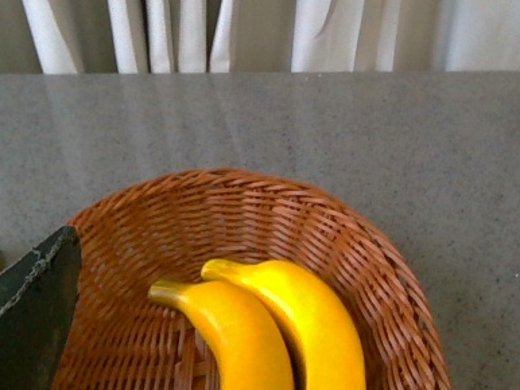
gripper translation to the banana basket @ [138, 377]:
Left 80 mm, down 219 mm, forward 123 mm.
